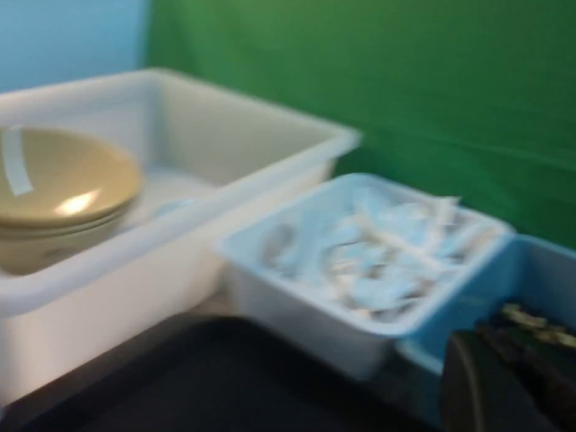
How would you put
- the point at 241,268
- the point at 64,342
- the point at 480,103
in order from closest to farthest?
the point at 64,342 < the point at 241,268 < the point at 480,103

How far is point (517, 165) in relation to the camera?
66.6 centimetres

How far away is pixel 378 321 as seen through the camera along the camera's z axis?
483 mm

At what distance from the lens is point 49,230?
1.774 ft

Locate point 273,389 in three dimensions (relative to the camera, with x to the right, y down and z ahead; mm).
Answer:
(-13, 156, 501)

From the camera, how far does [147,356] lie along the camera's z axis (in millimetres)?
486

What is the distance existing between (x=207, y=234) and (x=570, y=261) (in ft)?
1.325

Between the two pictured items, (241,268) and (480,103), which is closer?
(241,268)

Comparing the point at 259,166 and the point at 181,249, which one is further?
the point at 259,166

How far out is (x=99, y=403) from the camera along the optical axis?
450 millimetres

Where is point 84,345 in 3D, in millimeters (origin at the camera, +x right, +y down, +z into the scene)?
(-168, 107, 459)

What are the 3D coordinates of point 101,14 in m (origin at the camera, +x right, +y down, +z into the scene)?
(-0.313, -0.339, 0.948)

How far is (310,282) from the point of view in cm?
53.8

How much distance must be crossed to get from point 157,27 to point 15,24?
0.235 meters

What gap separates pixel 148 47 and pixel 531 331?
2.582 feet

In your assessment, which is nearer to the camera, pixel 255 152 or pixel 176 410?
pixel 176 410

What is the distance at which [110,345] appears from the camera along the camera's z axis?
1.606ft

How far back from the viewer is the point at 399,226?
0.628 m

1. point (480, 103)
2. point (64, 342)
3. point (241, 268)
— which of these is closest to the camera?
point (64, 342)

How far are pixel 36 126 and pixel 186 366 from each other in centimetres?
42.8

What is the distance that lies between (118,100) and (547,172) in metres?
0.602

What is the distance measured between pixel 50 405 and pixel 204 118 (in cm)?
53.7

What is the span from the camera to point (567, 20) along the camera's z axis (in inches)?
23.56
